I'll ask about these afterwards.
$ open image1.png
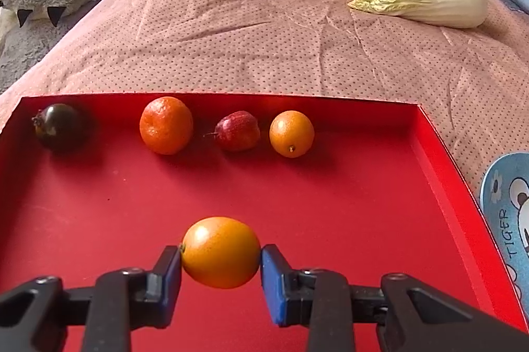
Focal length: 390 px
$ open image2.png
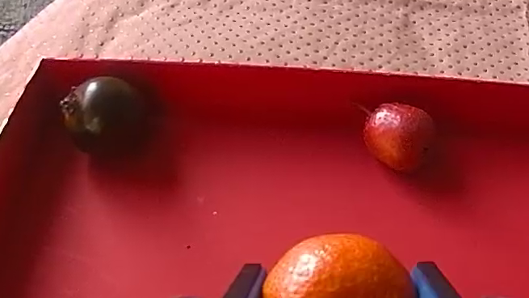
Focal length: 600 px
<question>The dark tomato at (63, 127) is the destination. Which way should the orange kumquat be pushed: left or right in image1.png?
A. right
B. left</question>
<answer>B.</answer>
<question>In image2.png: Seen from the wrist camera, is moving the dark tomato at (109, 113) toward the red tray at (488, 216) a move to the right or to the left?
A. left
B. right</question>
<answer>B.</answer>
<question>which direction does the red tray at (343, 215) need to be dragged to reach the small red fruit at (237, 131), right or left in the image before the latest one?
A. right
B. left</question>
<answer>B.</answer>
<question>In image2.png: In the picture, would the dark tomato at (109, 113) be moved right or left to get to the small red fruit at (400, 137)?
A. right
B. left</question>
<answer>A.</answer>
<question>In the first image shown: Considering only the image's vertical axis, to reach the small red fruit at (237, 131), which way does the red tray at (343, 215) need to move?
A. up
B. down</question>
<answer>A.</answer>
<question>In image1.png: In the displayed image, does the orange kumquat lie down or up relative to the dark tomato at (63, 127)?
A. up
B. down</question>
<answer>B.</answer>
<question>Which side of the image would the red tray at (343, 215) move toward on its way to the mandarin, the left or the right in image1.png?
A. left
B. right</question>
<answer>A.</answer>
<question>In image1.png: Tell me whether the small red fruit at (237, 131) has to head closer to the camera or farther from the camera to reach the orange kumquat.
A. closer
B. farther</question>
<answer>A.</answer>
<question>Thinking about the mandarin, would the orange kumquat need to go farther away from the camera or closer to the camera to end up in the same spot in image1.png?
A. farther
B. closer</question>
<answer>A.</answer>
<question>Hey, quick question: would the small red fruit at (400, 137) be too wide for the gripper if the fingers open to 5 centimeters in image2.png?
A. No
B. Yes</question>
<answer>A.</answer>
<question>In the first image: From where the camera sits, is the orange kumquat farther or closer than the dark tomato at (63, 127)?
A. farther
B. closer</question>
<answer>B.</answer>
